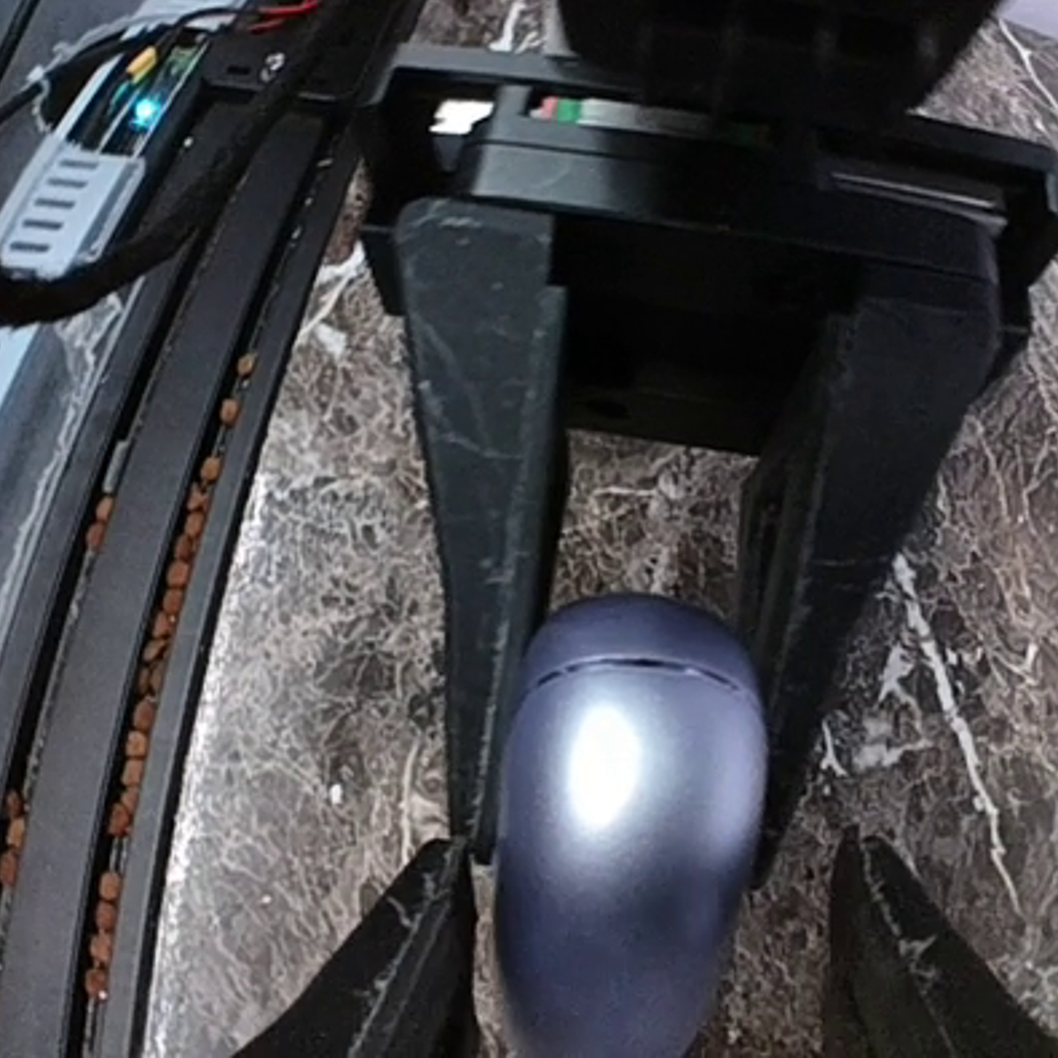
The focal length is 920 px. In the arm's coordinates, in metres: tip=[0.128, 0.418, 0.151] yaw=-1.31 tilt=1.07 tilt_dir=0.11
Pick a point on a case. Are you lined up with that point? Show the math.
Case: at (622, 831)
Going straight down, the gripper lands at: (653, 883)
Error right in the image ≈ -0.009 m
Error up in the image ≈ 0.002 m
Image right, in the arm's axes = (cos(yaw), sin(yaw)) = (cos(-1.31), sin(-1.31)) = (0.258, -0.966)
Image up, in the arm's axes = (-sin(yaw), cos(yaw)) = (0.966, 0.258)
Move = error right * image right + error up * image up = -0.009 * (0.258, -0.966) + 0.002 * (0.966, 0.258) = (0.000, 0.009) m
Goal = tip + move = (0.128, 0.418) + (0.000, 0.009) = (0.128, 0.427) m
Length of the move = sqrt(0.000^2 + 0.009^2) = 0.009 m
Lined up (within 0.02 m)? 0.009 < 0.02, so yes
